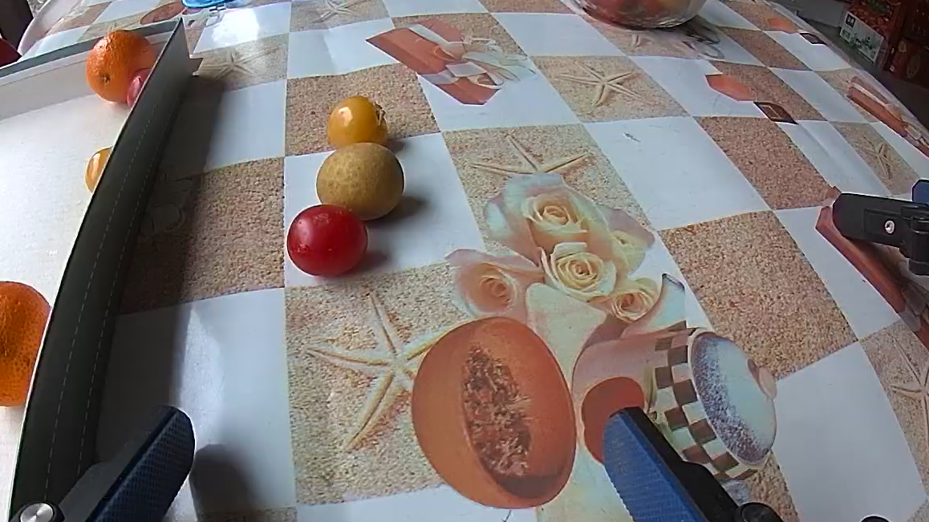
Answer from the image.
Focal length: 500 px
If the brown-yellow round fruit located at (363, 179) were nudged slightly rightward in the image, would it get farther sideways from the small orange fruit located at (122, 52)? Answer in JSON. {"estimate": "yes"}
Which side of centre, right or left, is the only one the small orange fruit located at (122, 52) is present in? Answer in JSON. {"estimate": "left"}
